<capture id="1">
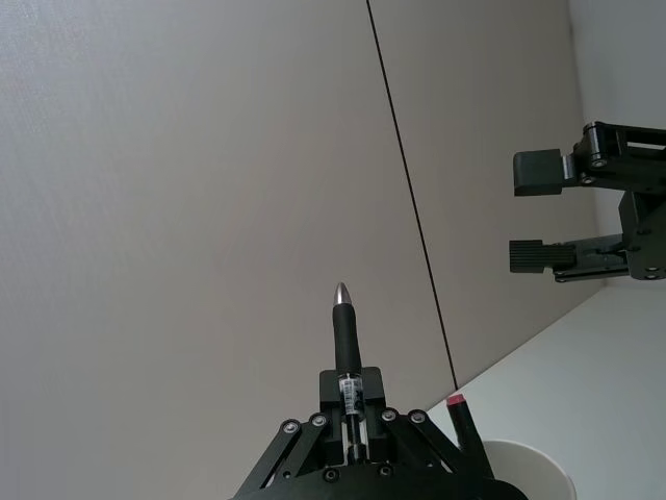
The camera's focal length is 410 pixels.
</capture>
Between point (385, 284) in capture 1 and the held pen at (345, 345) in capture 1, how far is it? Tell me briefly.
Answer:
Roughly 32.8 cm in a straight line.
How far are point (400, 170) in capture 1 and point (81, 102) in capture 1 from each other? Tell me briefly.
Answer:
That's roughly 33.6 cm.
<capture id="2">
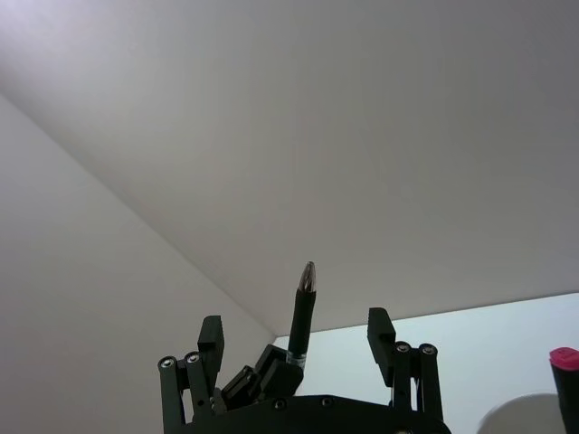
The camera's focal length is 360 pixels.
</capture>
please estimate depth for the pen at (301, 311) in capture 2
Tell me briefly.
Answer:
The camera is 20.8 cm from the pen at (301, 311) in capture 2.
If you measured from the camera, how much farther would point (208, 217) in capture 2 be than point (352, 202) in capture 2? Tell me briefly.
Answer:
22.6 cm farther.
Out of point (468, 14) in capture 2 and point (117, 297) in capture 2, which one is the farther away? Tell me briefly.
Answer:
Point (117, 297) in capture 2, by depth.
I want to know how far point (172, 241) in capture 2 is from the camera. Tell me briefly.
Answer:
About 84.7 cm from the camera.
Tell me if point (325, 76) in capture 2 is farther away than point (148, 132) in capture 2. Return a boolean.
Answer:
false
